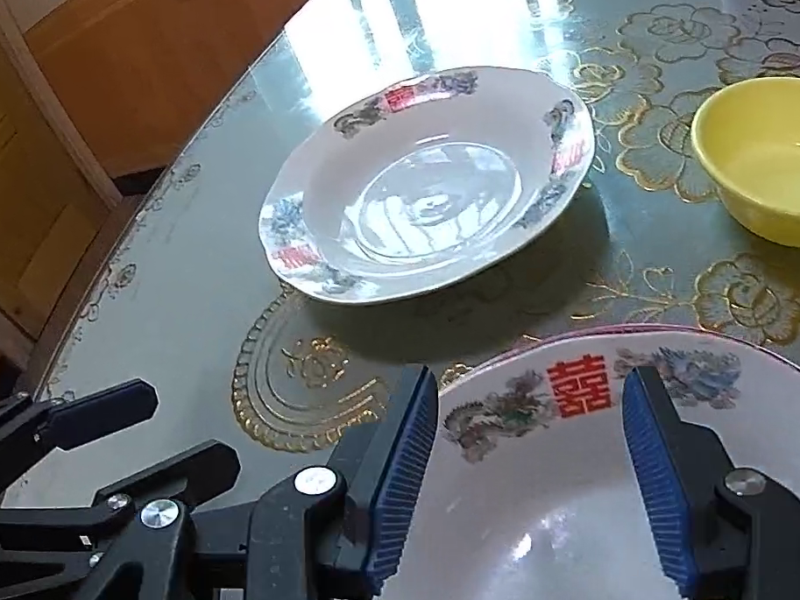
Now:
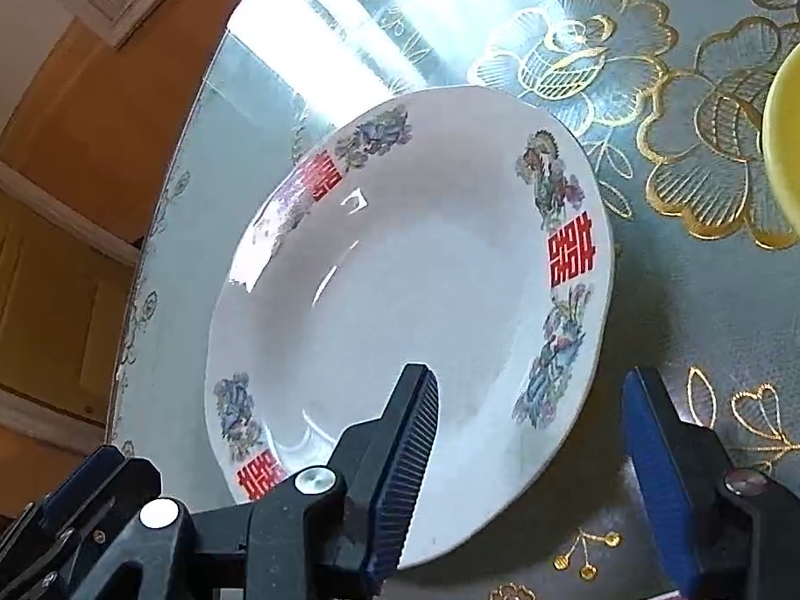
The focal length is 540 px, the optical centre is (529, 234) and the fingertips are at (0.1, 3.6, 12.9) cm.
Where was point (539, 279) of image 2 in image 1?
[540, 169]
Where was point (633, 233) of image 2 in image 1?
[600, 178]
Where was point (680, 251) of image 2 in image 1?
[628, 191]
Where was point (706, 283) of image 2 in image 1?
[640, 209]
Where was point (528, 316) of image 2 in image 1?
[528, 191]
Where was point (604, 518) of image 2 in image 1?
[544, 326]
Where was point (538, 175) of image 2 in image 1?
[557, 122]
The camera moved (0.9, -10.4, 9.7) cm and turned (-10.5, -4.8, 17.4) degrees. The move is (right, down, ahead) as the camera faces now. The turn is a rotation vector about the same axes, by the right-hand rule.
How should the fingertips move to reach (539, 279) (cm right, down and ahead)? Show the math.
In image 1: (540, 169)
Lens distortion: small
Corrected for the turn = (540, 169) rotated by (10.5, 4.8, -17.4) degrees = (550, 59)
Shift in y = 59 − 279 = -220 px
Pixels from centre = 59 − 234 = -175 px
Depth = (focal length × move down − pixels from centre × move ahead) / shift = (540 × (-10.4) − (-175) × 9.7) / (-220) = (-5616 − (-1697.5)) / (-220) = -3918.5 / (-220) = 17.8 cm
Right of the camera = (x − centre x) × depth / focal length = (539 − 529) × 17.8 / 540 = 0.3 cm
Down from the camera = (y − centre y) × depth / focal length = (279 − 234) × 17.8 / 540 = 1.5 cm
From the fingertips = (right, down, depth) − fingertips = (0.3, 1.5, 17.8) − (0.1, 3.6, 12.9) = (0.2, -2.1, 4.9) cm
Would closing now pinch that exact spot? no
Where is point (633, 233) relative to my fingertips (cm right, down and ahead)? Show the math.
In image 1: (600, 178)
Lens distortion: small
Corrected for the turn = (600, 178) rotated by (10.5, 4.8, -17.4) degrees = (613, 48)
Shift in y = 48 − 233 = -185 px
Pixels from centre = 48 − 234 = -186 px
Depth = (focal length × move down − pixels from centre × move ahead) / shift = (540 × (-10.4) − (-186) × 9.7) / (-185) = (-5616 − (-1804.2)) / (-185) = -3811.8 / (-185) = 20.6 cm
Right of the camera = (x − centre x) × depth / focal length = (633 − 529) × 20.6 / 540 = 4.0 cm
Down from the camera = (y − centre y) × depth / focal length = (233 − 234) × 20.6 / 540 = 0.0 cm
From the fingertips = (right, down, depth) − fingertips = (4.0, 0.0, 20.6) − (0.1, 3.6, 12.9) = (3.9, -3.6, 7.7) cm
Would closing now pinch that exact spot? no
